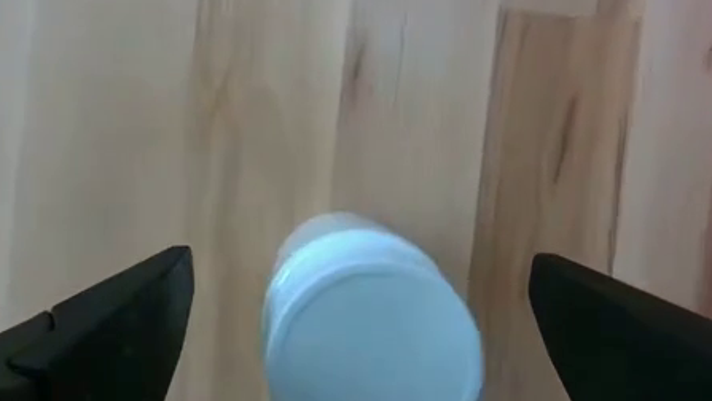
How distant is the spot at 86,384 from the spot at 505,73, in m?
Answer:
0.135 m
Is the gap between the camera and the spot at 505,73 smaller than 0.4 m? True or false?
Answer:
True
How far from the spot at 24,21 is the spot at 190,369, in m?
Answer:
0.112 m
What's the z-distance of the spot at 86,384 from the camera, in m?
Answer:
0.066 m
